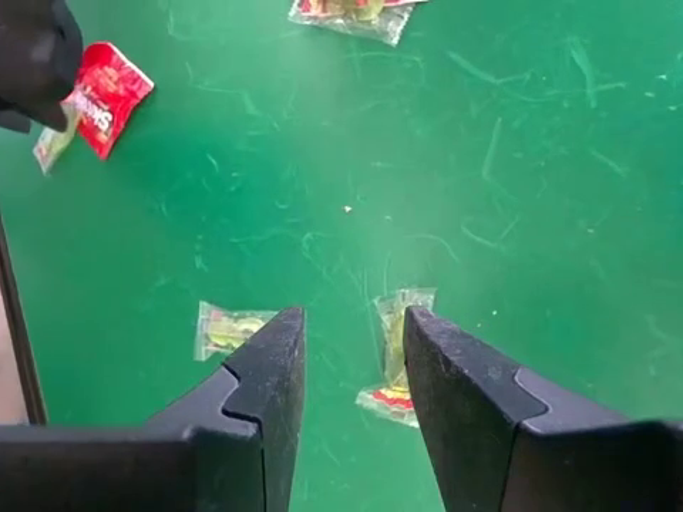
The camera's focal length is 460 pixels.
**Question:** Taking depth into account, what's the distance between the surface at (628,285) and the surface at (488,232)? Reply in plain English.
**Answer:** The real-world distance between the surface at (628,285) and the surface at (488,232) is approximately 7.0 centimeters.

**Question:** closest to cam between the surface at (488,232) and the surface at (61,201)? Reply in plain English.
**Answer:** Between the surface at (488,232) and the surface at (61,201), the one more in the foreground is the surface at (488,232).

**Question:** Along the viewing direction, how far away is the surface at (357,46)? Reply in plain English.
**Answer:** From the viewpoint of this photo, the surface at (357,46) is 29.2 centimeters away.

